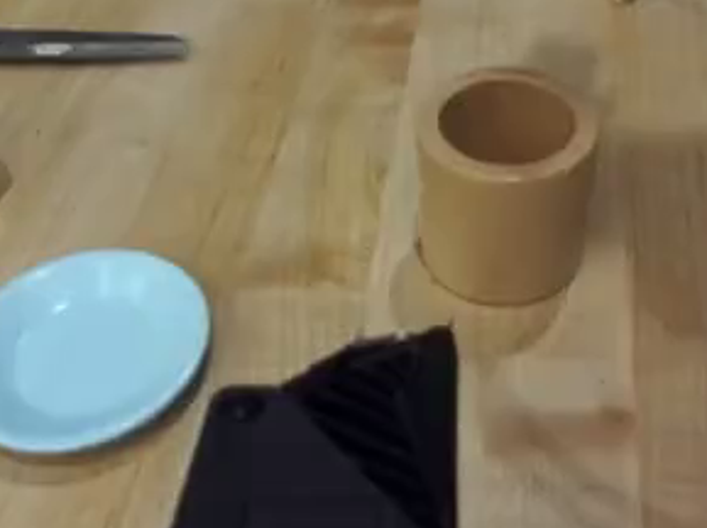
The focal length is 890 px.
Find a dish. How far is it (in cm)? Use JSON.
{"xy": [79, 345], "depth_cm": 28.6}
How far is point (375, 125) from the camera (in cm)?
36.7
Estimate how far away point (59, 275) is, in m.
0.298
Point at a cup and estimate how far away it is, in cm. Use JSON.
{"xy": [507, 184], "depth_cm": 26.3}
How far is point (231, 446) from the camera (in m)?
0.129
